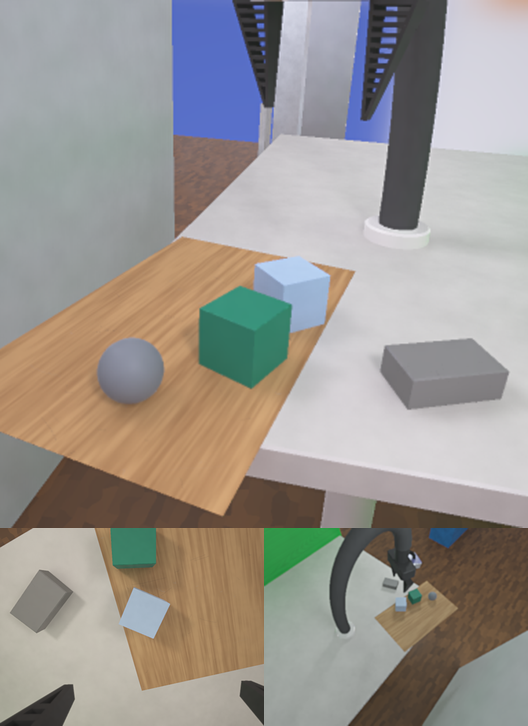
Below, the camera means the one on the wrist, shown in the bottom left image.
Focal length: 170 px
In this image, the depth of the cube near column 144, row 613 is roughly 22 cm.
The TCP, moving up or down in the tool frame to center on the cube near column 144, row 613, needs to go 2 cm up.
